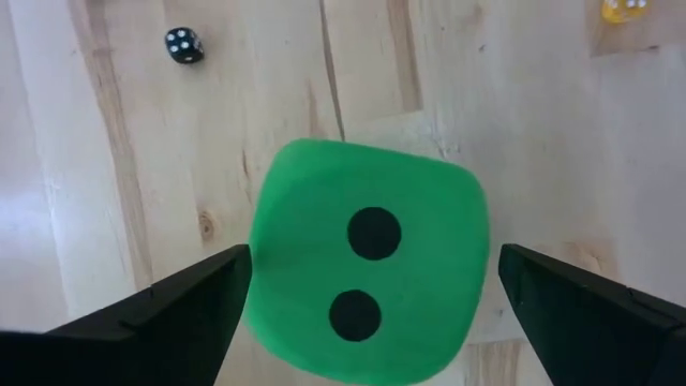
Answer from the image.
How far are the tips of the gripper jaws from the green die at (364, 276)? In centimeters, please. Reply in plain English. The separation between the fingertips and the green die at (364, 276) measures 0.8 centimeters.
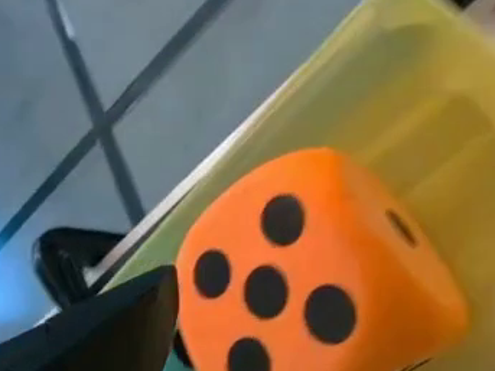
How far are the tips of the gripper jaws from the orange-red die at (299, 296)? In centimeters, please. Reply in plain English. The separation between the fingertips and the orange-red die at (299, 296) measures 3.1 centimeters.
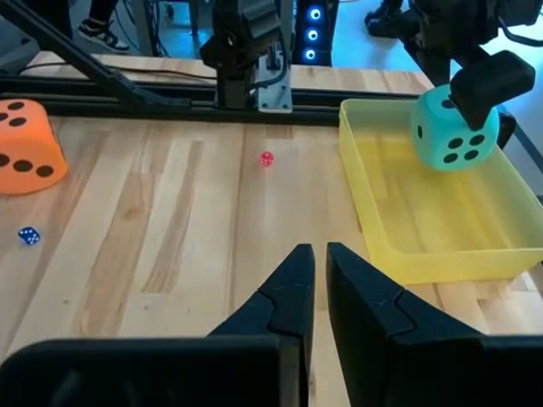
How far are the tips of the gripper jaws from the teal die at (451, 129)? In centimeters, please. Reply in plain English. The separation between the fingertips and the teal die at (451, 129) measures 35.3 centimeters.
